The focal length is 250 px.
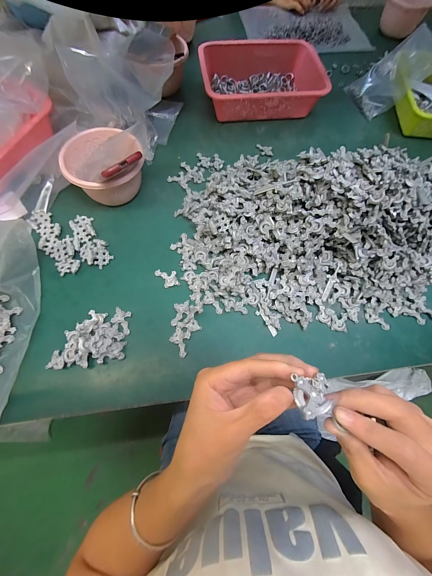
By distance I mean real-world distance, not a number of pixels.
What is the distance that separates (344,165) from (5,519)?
4.968 feet

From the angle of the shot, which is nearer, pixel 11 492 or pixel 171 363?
pixel 171 363

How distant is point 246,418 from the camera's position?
6.78 inches

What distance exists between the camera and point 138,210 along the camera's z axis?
1.722 ft

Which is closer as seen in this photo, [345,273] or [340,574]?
[340,574]

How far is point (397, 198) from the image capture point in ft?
1.290

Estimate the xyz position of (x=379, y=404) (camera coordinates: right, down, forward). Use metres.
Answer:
(0.110, 0.078, 0.164)

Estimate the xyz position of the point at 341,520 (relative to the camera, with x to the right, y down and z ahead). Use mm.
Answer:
(105, 196, 206)

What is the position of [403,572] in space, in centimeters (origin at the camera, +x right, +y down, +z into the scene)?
(13.1, 19.9, 17.1)

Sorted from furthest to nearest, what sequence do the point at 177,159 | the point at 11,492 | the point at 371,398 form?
1. the point at 11,492
2. the point at 177,159
3. the point at 371,398

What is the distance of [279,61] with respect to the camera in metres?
0.694

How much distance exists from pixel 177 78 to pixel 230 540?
859mm

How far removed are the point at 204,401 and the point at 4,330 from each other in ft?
1.315

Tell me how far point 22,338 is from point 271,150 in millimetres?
653

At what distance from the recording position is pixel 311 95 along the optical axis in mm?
620

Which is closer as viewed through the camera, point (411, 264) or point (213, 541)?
point (213, 541)

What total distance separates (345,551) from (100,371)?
35.7 cm

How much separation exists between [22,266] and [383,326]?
2.088 ft

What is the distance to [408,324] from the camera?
0.439m

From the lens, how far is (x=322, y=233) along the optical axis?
0.436 metres

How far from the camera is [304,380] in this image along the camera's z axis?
16.9 cm

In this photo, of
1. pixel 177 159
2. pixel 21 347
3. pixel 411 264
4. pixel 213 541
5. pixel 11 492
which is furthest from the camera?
pixel 11 492

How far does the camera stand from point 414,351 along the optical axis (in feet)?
1.391
